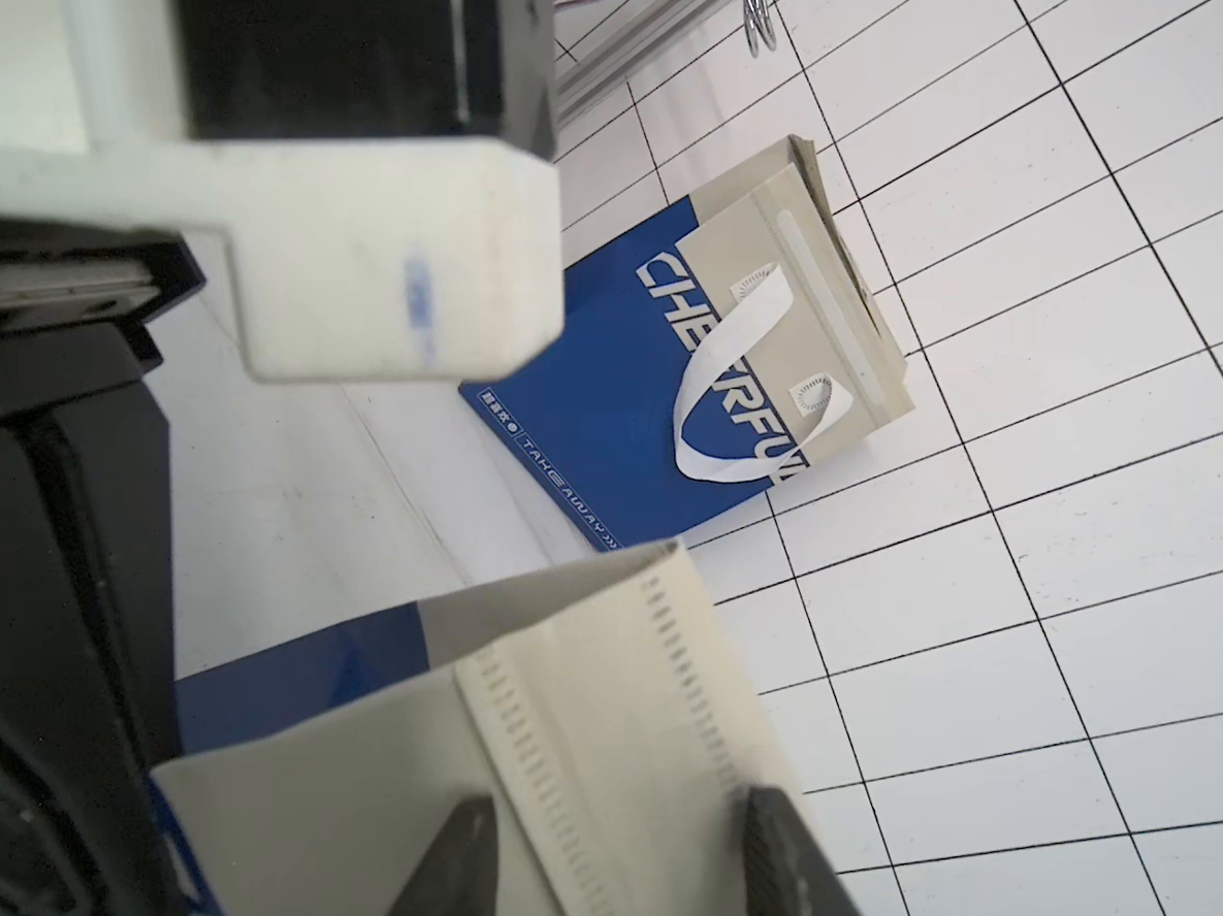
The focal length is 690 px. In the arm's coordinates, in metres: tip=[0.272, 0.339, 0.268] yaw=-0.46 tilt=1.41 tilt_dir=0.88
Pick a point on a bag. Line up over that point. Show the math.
Bag: at (341, 816)
Spot straight below the gripper: (622, 829)
Error right in the picture ≈ -0.021 m
Error up in the picture ≈ 0.002 m
Picture right, in the arm's axes = (cos(yaw), sin(yaw)) = (cos(-0.46), sin(-0.46)) = (0.896, -0.444)
Picture up, in the arm's axes = (-sin(yaw), cos(yaw)) = (0.444, 0.896)
Move = error right × picture right + error up × picture up = -0.021 × (0.896, -0.444) + 0.002 × (0.444, 0.896) = (-0.018, 0.011) m
New position = tip + move = (0.272, 0.339) + (-0.018, 0.011) = (0.254, 0.350) m
Length of the move = √((-0.018)² + 0.011²) = 0.021 m
Lined up before the move (within 0.02 m)? 0.021 ≥ 0.02, so no
